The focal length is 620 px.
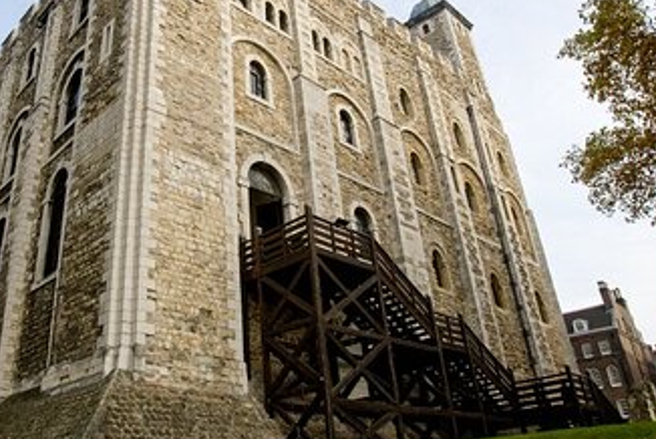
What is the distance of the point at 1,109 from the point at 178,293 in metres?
13.8

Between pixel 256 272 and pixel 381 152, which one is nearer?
pixel 256 272

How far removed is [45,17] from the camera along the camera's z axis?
21418mm

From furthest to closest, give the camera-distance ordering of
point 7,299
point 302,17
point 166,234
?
point 302,17, point 7,299, point 166,234

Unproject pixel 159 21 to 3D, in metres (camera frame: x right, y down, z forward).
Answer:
(-4.19, -4.94, 14.67)

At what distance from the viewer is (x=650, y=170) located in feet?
43.9

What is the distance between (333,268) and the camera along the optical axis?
50.0 ft

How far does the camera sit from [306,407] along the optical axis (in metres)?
13.7

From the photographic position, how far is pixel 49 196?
1599 centimetres

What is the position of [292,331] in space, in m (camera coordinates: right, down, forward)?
(-0.91, 2.53, 14.97)

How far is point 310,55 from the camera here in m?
20.6

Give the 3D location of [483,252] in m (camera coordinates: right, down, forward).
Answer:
(5.82, 1.13, 25.75)

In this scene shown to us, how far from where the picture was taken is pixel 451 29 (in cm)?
3255

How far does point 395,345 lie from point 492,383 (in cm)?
582

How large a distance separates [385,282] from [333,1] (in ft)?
42.3

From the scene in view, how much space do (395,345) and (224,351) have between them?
4444 millimetres

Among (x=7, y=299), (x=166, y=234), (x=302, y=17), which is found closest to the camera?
(x=166, y=234)

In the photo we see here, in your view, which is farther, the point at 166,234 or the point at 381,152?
the point at 381,152

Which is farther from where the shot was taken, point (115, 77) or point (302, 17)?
point (302, 17)

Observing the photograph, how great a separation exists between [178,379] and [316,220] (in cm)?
483

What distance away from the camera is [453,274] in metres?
23.6

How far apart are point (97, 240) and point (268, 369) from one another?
4664 millimetres

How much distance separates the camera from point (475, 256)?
2473cm
